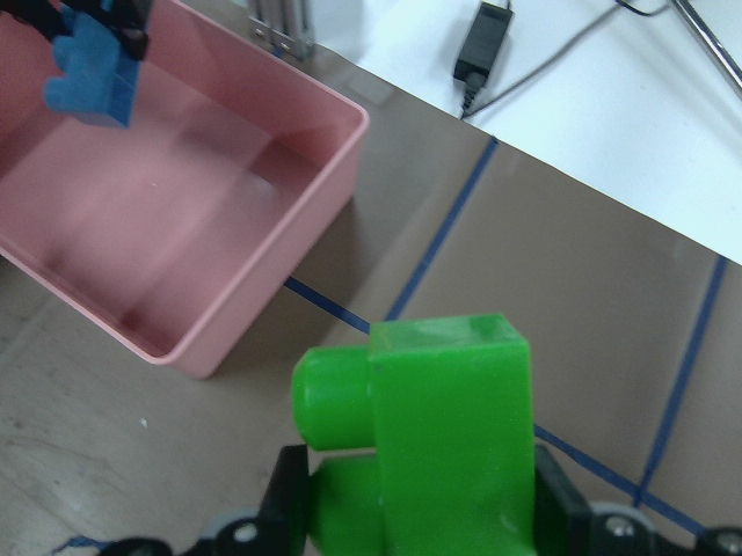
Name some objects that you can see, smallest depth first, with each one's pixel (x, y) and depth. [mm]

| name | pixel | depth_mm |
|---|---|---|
| pink plastic bin | [173, 231] | 477 |
| black power adapter | [478, 55] | 642 |

